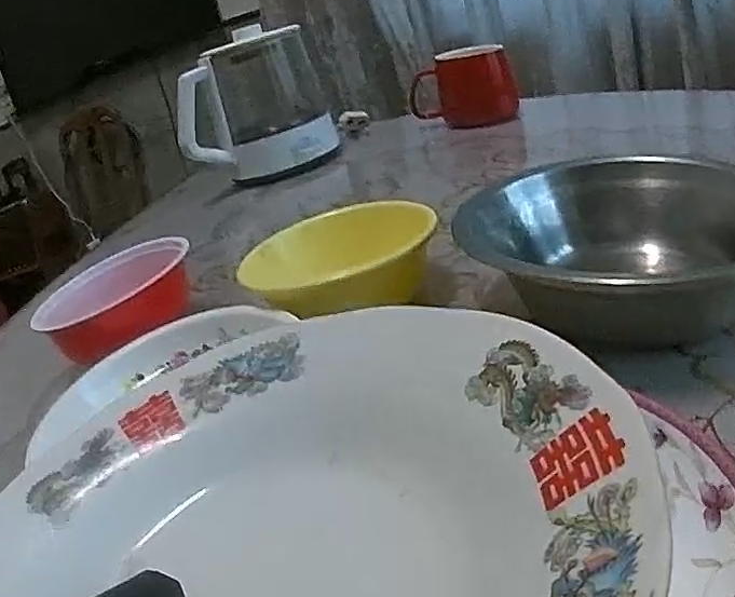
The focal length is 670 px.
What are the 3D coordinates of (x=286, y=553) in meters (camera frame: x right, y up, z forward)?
(-0.022, -0.067, 0.167)

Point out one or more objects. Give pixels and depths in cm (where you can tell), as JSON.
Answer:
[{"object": "white rose plate", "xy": [158, 371]}, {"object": "red bowl", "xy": [114, 301]}, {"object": "steel bowl", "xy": [638, 247], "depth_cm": 35.6}, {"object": "white kettle", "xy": [266, 107], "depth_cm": 73.1}, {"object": "red mug", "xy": [465, 85], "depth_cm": 72.7}, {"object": "yellow bowl", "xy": [341, 258]}]

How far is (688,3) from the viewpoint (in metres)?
1.54

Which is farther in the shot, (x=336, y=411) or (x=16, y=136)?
(x=16, y=136)

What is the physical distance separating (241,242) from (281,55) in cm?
26.4

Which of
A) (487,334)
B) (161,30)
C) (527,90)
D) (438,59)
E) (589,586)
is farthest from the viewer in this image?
(161,30)

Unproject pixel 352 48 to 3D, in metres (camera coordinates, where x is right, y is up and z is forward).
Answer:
(-0.056, 0.776, 1.937)

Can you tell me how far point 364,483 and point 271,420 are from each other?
42 millimetres

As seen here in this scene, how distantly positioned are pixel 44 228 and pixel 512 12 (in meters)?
1.91

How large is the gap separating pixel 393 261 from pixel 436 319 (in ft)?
0.50

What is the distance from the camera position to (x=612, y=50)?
170.6cm

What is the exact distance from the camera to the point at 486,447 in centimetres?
15.5

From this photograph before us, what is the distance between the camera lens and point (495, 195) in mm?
357

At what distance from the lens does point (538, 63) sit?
1770 millimetres

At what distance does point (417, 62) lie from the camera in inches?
74.57

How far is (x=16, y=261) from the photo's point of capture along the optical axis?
8.495 ft

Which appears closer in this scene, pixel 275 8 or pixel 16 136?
pixel 275 8

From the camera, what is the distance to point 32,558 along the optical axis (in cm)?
17.3
